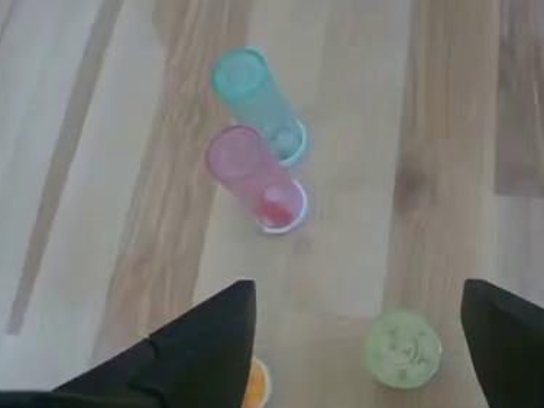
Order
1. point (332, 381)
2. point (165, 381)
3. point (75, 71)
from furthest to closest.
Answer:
point (75, 71) > point (332, 381) > point (165, 381)

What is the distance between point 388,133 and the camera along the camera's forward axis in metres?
0.222

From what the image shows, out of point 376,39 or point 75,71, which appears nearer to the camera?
point 376,39

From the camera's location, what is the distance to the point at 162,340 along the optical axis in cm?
7.5

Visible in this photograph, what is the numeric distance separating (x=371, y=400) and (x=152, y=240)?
12.8 cm

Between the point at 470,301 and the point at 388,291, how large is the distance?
10.1cm

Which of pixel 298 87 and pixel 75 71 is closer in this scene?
pixel 298 87

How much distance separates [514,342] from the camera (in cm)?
7.9

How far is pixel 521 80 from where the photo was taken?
0.691 ft

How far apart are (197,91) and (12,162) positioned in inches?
4.60

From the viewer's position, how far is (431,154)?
0.212 m

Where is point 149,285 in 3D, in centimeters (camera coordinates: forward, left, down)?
(23.2, 5.8, 4.0)

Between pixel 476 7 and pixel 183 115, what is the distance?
0.162 meters

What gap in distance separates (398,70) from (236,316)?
7.16 inches

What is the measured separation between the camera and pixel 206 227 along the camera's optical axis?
233 mm

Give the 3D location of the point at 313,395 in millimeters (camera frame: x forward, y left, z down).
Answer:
(192, -17, 80)

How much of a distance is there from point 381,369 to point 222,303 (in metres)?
0.120

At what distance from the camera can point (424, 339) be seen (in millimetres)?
186

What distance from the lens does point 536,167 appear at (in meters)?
0.195

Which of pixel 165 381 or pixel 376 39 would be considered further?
pixel 376 39

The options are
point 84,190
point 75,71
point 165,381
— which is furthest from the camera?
point 75,71

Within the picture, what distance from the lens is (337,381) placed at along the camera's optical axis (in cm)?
19.1

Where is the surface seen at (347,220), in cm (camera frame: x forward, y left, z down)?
(21.3, -3.5, 0.8)
